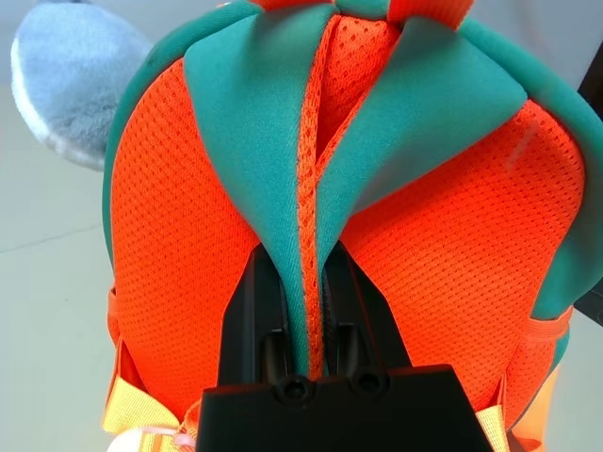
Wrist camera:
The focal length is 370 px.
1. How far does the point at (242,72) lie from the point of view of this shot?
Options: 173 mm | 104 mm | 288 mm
104 mm
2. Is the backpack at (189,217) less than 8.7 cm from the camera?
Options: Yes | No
No
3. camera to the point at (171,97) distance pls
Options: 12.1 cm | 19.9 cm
12.1 cm
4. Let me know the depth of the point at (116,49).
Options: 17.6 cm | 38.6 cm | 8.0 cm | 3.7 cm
17.6 cm
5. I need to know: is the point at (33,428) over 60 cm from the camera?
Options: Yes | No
No
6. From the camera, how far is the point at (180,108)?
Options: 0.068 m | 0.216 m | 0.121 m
0.121 m
